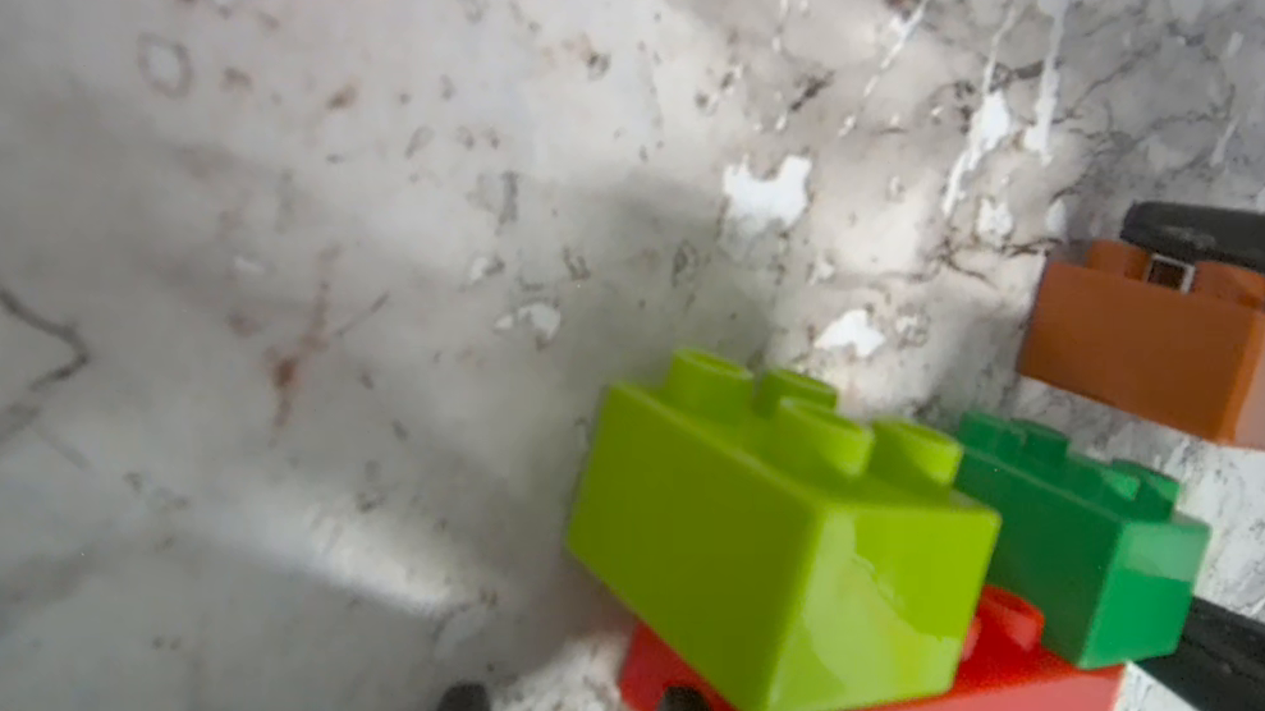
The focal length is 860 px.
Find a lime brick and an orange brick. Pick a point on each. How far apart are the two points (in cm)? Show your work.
Lime brick: at (775, 527), depth: about 7.7 cm
Orange brick: at (1185, 340), depth: about 12.5 cm
Gap in the image plane: about 7.3 cm
Depth gap = 12.5 - 7.7 = 4.8 cm
Distance = sqrt(gap in the image plane^2 + depth gap^2) = sqrt(7.3^2 + 4.8^2) = 8.7 cm
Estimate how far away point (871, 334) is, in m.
0.125
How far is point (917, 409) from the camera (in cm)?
13.6
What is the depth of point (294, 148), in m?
0.075
